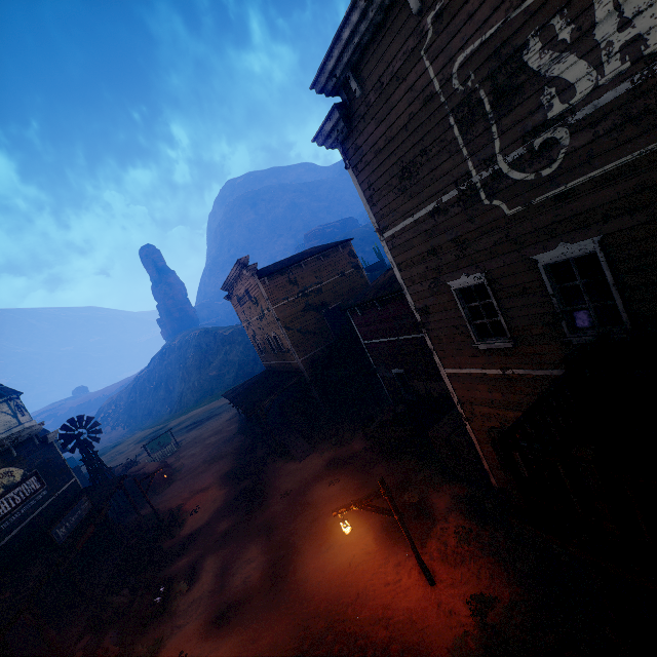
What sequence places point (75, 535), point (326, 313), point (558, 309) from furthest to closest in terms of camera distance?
point (326, 313) → point (75, 535) → point (558, 309)

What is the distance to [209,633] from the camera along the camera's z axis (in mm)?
10883

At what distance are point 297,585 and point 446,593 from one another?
513 centimetres

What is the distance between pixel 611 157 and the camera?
14.4ft

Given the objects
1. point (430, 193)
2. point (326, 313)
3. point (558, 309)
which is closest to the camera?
point (558, 309)

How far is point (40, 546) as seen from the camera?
1405 centimetres

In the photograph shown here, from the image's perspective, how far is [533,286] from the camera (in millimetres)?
6023

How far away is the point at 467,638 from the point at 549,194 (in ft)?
30.9

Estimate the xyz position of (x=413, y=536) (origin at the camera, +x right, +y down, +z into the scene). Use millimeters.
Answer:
(2780, 6823, 10781)

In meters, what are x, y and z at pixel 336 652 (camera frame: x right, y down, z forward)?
(0.20, 8.37, 8.48)

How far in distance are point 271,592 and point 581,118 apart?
1478 cm

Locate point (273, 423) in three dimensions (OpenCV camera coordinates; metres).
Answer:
(-4.32, 7.47, 25.83)

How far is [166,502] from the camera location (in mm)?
23375

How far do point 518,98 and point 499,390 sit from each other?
583 centimetres

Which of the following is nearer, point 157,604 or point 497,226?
point 497,226

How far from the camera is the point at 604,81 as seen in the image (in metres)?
4.12

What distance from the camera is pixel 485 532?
970 cm

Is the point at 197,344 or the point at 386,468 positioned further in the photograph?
the point at 197,344

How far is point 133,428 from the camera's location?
70438mm

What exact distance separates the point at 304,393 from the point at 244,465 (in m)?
6.56

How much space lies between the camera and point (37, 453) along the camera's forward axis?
1792 centimetres

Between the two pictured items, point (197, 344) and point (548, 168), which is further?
point (197, 344)

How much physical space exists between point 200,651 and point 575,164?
51.6 feet
